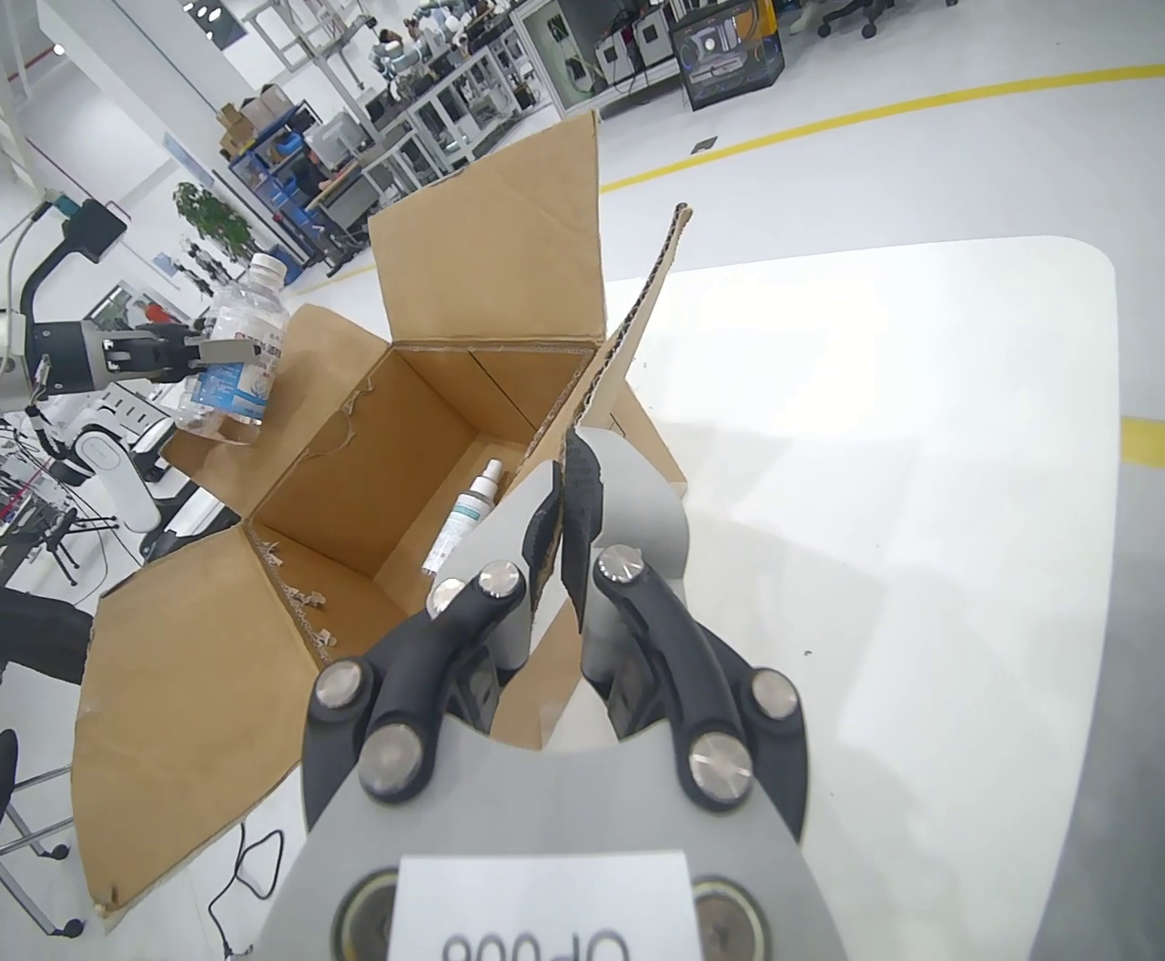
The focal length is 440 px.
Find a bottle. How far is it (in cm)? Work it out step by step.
Position in the image: (471, 509)
Edges: (425, 559), (502, 472)
Span in the image = √((502 - 425)² + (559 - 472)²) = 116 px
Real span ≈ 11.6 cm
Depth = focal length × real span / span in the image = 440 × 11.6 / 116 = 44.0 cm
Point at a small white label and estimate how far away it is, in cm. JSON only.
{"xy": [601, 905], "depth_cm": 4.5}
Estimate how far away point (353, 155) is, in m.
4.916
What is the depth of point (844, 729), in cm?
22.6
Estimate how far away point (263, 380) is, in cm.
40.3
